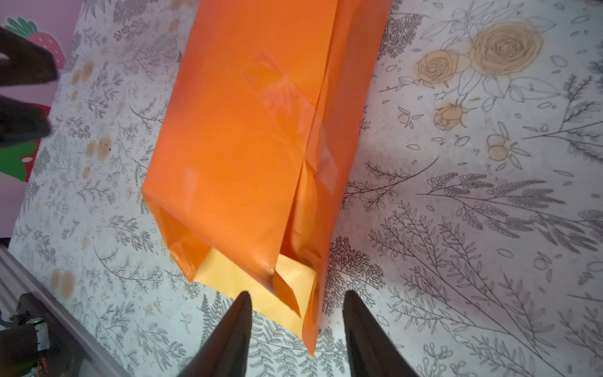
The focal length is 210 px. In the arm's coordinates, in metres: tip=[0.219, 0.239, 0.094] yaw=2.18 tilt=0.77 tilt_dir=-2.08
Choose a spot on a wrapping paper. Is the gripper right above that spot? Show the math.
Wrapping paper: at (512, 319)
Where the gripper would land: (339, 274)
Error right in the image: about 0.106 m
Error up in the image: about -0.018 m
Image right, in the arm's axes = (cos(yaw), sin(yaw)) = (cos(2.18), sin(2.18)) = (-0.572, 0.820)
Image up, in the arm's axes = (-sin(yaw), cos(yaw)) = (-0.820, -0.572)
Move = error right * image right + error up * image up = 0.106 * (-0.572, 0.820) + (-0.018) * (-0.820, -0.572) = (-0.046, 0.097) m
Goal = tip + move = (0.219, 0.239) + (-0.046, 0.097) = (0.173, 0.336) m
Length of the move = sqrt((-0.046)^2 + 0.097^2) = 0.107 m
Lined up (within 0.02 m)? 0.107 >= 0.02, so no
